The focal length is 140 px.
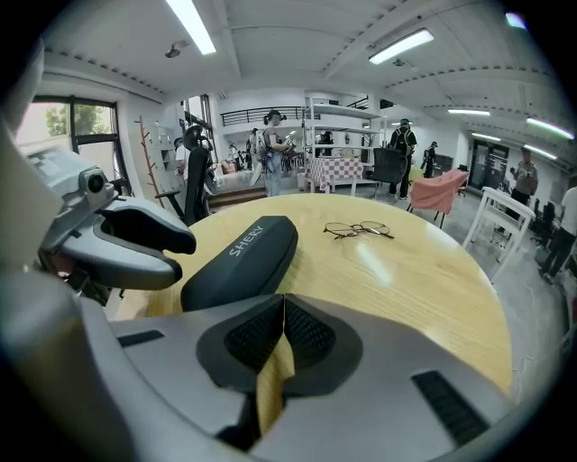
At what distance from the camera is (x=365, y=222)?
0.254 metres

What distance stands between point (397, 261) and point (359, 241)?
0.216 ft

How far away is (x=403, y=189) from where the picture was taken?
2435mm

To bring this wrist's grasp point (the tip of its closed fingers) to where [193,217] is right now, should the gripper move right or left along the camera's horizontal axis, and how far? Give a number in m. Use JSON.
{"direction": "left", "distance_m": 0.620}

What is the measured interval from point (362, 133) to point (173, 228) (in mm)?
4182

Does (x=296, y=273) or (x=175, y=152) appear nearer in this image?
(x=296, y=273)

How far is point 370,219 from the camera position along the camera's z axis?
0.263 metres

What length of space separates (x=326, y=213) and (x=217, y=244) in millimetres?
238

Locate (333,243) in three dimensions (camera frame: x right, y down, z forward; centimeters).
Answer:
(7.5, 2.4, 21.1)

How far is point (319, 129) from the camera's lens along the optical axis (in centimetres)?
260.4

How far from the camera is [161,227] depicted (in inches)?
4.33

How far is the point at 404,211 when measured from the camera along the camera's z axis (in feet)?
0.940

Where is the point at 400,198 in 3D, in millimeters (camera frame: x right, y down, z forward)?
(2487, -642, 2429)

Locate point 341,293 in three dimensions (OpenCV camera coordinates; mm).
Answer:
(59, 71, 134)

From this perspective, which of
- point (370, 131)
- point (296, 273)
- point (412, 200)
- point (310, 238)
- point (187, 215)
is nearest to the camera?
point (296, 273)

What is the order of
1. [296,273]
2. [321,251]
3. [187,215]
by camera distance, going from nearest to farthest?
1. [296,273]
2. [321,251]
3. [187,215]

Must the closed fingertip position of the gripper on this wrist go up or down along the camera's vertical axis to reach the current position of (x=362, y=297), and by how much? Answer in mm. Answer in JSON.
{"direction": "down", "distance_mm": 21}

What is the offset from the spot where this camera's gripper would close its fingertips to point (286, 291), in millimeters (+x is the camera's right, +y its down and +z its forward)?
(7, 17, 38)

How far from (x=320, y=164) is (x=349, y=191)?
1.255 metres

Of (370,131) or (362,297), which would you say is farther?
(370,131)

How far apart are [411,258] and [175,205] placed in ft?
5.187

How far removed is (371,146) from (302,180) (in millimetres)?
2340

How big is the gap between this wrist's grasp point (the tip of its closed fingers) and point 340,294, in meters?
0.073

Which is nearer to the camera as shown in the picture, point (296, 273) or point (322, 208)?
point (296, 273)

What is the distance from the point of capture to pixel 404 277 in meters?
0.136

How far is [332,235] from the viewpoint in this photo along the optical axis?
23.1 centimetres

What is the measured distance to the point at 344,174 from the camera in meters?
1.964
